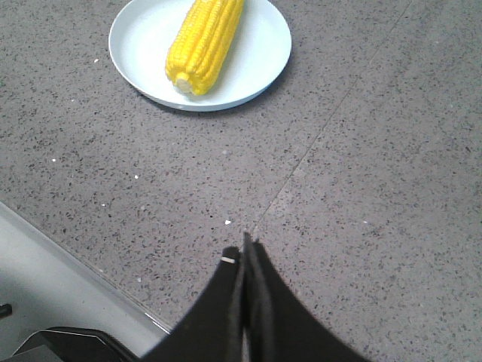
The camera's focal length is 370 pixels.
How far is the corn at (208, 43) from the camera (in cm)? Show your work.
True span: about 4.9 cm
Opposite edges: (178, 32), (227, 51)
Span in the image = sqrt((227 - 178)^2 + (51 - 32)^2) = 53 px
Depth = focal length * true span / span in the image = 370 * 4.9 / 53 = 34.2 cm
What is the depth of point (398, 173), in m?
0.333
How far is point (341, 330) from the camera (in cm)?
26.5
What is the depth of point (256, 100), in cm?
36.8
